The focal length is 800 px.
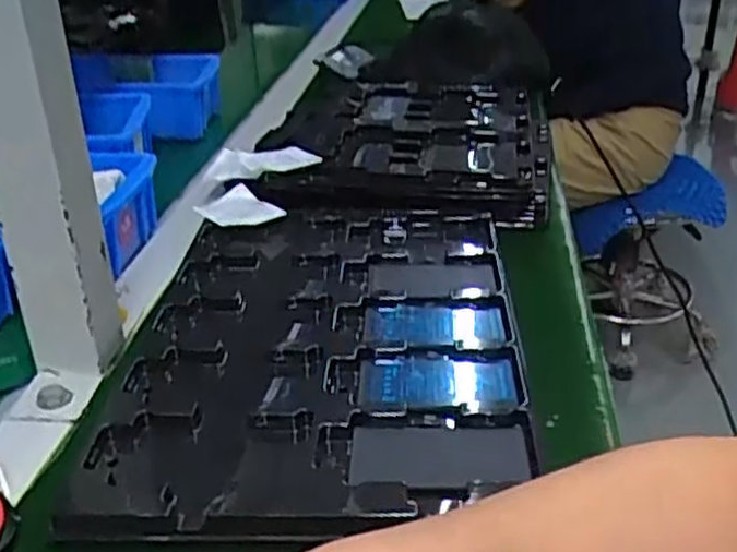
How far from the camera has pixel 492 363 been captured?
0.454m

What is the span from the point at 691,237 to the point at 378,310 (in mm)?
1198

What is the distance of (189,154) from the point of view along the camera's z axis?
82.9 centimetres

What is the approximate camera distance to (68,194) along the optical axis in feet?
1.391

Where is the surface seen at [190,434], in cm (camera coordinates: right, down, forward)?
(-9.2, 8.2, 41.8)

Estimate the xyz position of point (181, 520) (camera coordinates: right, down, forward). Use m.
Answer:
(-0.083, 0.109, 0.361)

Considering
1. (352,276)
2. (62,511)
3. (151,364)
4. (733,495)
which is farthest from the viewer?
(352,276)

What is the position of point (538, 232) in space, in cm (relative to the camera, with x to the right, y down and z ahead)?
(13.7, -3.5, 63.5)

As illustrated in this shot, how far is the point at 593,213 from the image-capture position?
1425mm

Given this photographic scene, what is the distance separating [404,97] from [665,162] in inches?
31.77

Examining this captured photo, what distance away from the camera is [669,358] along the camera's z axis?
155.0 centimetres

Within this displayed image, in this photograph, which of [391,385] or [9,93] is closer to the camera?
[9,93]

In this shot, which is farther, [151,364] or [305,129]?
[305,129]

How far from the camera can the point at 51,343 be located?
46.8 centimetres

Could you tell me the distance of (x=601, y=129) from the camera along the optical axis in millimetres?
1306

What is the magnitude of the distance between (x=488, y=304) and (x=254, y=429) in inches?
6.85

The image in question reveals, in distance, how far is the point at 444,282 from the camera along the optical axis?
545 millimetres

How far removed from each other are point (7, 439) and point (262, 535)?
164 mm

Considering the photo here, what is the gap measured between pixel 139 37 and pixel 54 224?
28.34 inches

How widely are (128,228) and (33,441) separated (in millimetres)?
196

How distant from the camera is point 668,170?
142.1 centimetres

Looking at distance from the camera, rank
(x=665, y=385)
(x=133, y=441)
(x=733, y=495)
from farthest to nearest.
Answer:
1. (x=665, y=385)
2. (x=133, y=441)
3. (x=733, y=495)

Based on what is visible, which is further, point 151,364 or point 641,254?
point 641,254
